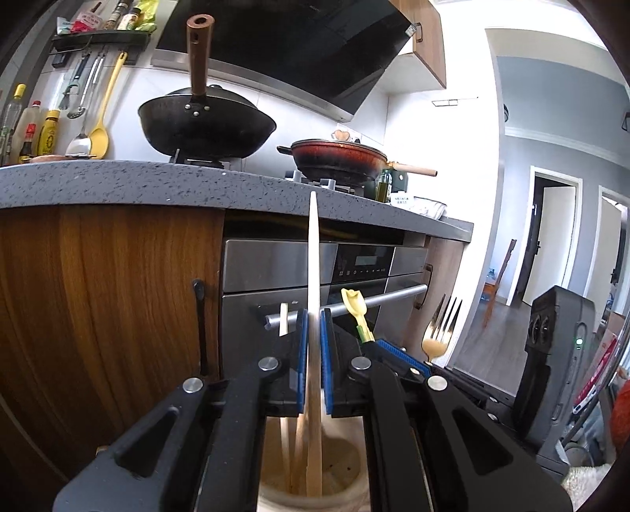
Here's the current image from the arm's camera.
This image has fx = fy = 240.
depth at the spot at (200, 321)	27.9 cm
the spot at (218, 203) z-depth	25.0 cm
farther from lens, the spot at (476, 255) or the spot at (164, 419)	the spot at (476, 255)
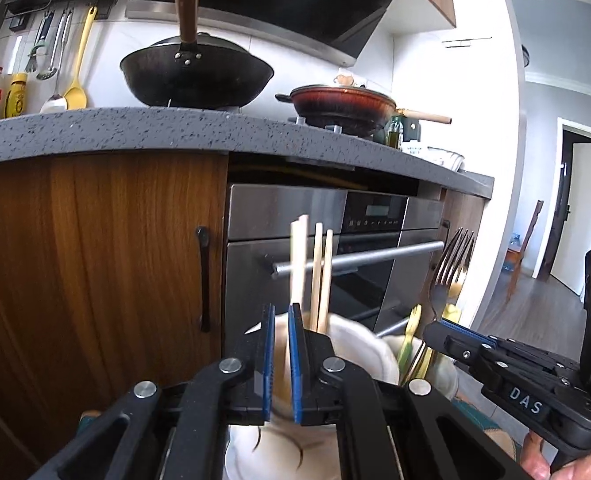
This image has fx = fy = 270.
depth at the spot at (293, 455)	10.1 cm
the spot at (285, 243) z-depth	40.5 cm
farther from lens, the spot at (371, 120) or the spot at (450, 360)	the spot at (371, 120)
